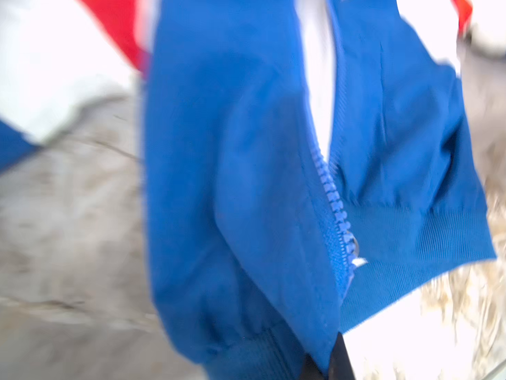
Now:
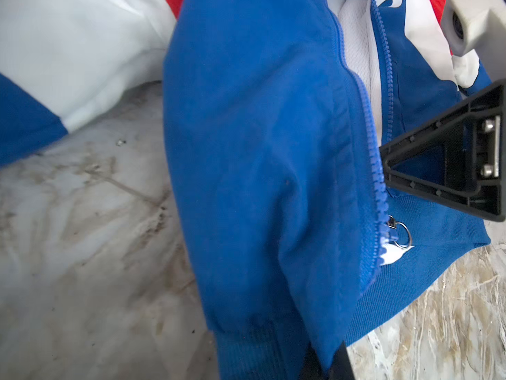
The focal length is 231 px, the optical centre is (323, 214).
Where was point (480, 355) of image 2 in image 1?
[481, 310]
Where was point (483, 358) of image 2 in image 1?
[485, 313]
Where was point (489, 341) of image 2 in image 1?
[496, 297]
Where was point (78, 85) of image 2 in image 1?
[75, 76]
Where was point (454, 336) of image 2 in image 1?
[446, 288]
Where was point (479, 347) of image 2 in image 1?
[480, 302]
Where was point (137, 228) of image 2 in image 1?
[133, 182]
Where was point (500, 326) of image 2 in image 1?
out of view
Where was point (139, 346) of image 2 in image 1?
[137, 264]
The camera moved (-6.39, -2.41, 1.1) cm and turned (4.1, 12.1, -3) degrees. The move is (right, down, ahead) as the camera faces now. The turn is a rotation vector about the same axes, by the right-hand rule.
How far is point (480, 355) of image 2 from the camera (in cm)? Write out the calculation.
In image 1: (481, 310)
Lens distortion: small, but non-square pixels can throw off triangulation
Estimated depth ≈ 24.5 cm
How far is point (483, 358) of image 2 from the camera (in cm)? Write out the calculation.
In image 1: (485, 313)
Lens distortion: small, but non-square pixels can throw off triangulation
Estimated depth ≈ 24.7 cm
